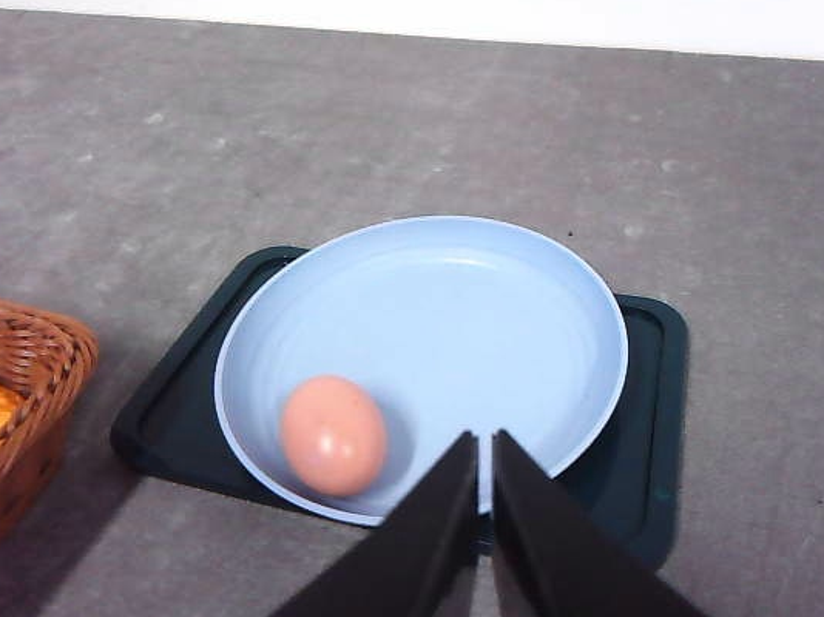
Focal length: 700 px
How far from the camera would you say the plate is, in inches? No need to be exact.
15 inches.
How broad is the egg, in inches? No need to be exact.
2 inches.
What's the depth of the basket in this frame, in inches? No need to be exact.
13 inches.
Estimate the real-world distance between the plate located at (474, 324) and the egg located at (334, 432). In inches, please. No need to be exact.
4 inches.
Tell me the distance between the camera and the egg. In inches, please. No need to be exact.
11 inches.
